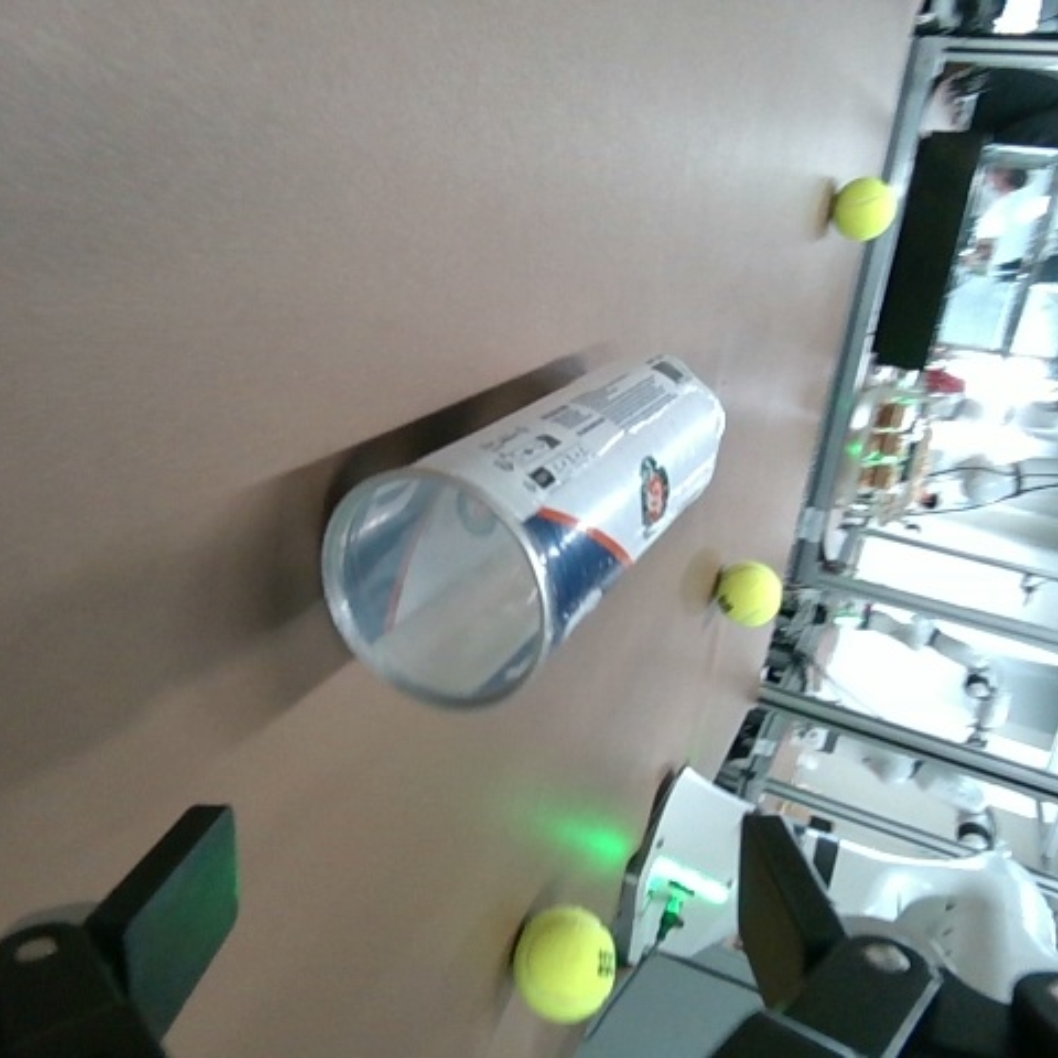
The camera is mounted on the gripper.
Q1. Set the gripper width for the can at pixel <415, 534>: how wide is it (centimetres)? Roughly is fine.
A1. 7 cm

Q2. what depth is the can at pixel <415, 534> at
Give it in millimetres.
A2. 259 mm

